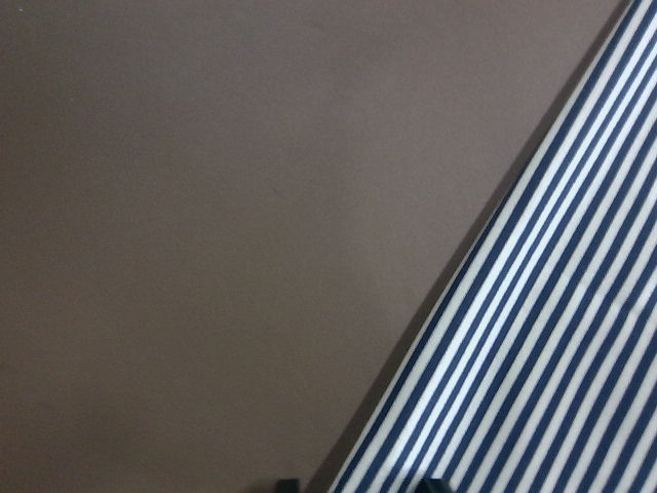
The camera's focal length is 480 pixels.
**Question:** What's the z-distance of the spot at pixel 537,86 from the camera? [millimetres] A rough figure will do.
**Answer:** 176mm

**Question:** Camera distance of the spot at pixel 655,88? [millimetres] A rough figure will do.
**Answer:** 173mm

**Question:** Is the spot at pixel 215,63 nearer than 78mm to the camera or not? Reply YES or NO.
**Answer:** NO

**Question:** the depth at the spot at pixel 106,450? [millimetres] A rough figure will do.
**Answer:** 160mm

**Question:** In three-dimensional space, how far apart are the spot at pixel 537,86 and the spot at pixel 215,63? [millimetres] A rough figure will do.
**Answer:** 121mm

**Question:** What is the direct line distance between the spot at pixel 93,331 and the spot at pixel 406,70? [millimetres] A rough figure will do.
**Answer:** 147mm

**Question:** What's the distance to the spot at pixel 351,180 from the camera position? [millimetres] A rough figure will do.
**Answer:** 173mm

